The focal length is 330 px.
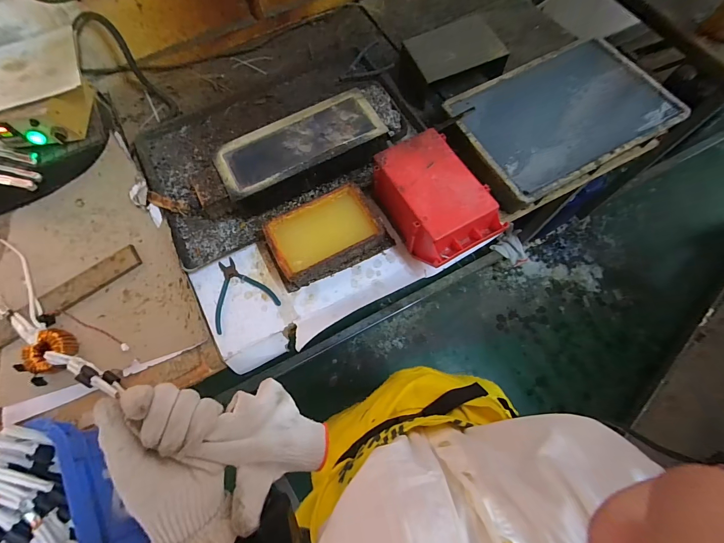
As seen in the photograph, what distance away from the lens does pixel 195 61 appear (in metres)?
0.904

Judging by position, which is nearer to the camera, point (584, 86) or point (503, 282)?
point (584, 86)

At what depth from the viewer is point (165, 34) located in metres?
0.859

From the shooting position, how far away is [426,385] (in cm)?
47.8

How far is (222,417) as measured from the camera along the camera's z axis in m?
0.306

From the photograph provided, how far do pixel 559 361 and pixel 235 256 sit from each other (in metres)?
1.422

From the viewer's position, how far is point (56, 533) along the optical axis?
476 mm

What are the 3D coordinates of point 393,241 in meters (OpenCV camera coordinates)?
(0.065, -0.061, 0.671)

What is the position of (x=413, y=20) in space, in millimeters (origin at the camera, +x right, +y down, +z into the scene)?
(147, -706, 924)

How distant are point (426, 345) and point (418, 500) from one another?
49.73 inches

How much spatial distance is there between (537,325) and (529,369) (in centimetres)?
20.5

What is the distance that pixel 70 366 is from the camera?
60.7 cm

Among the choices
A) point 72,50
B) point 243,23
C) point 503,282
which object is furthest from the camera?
point 503,282

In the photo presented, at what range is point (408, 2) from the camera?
957mm

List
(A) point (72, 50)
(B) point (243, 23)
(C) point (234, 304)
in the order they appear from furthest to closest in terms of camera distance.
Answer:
(B) point (243, 23)
(A) point (72, 50)
(C) point (234, 304)

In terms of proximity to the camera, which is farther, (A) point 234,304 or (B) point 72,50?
(B) point 72,50

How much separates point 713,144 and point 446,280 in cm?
158.3

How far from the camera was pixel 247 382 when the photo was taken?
1.257 meters

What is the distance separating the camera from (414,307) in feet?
4.923

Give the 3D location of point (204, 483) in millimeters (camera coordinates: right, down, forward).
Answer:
(-136, 183, 282)

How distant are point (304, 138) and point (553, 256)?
4.781 feet

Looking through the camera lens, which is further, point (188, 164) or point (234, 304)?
point (188, 164)

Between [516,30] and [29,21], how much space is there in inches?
46.62
